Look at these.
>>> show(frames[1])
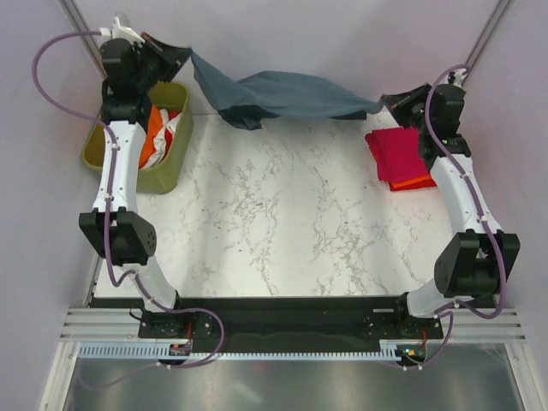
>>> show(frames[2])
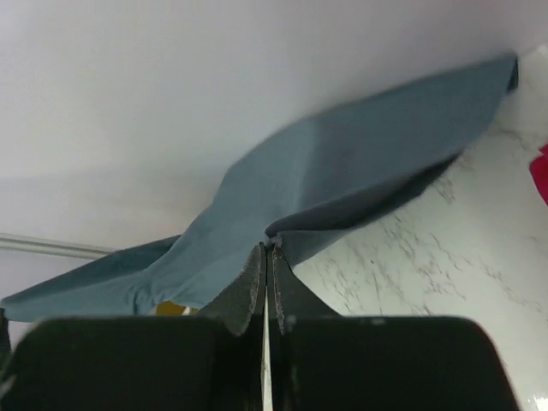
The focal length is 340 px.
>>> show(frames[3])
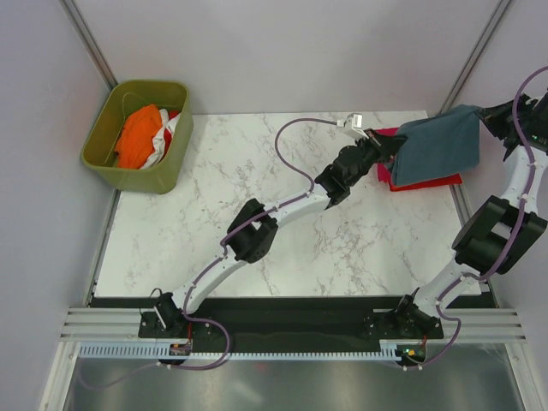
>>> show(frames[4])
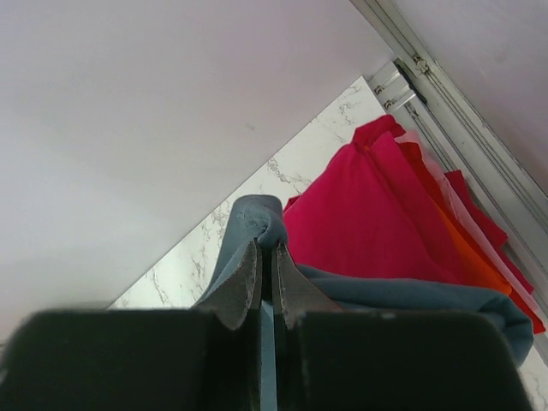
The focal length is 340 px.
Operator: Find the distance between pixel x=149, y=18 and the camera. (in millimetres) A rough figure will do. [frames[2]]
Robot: ~343 millimetres
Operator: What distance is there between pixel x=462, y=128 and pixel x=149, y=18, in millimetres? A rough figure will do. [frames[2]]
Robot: ~380 millimetres
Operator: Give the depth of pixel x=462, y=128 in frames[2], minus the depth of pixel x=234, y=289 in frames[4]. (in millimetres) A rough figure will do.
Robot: 315 millimetres
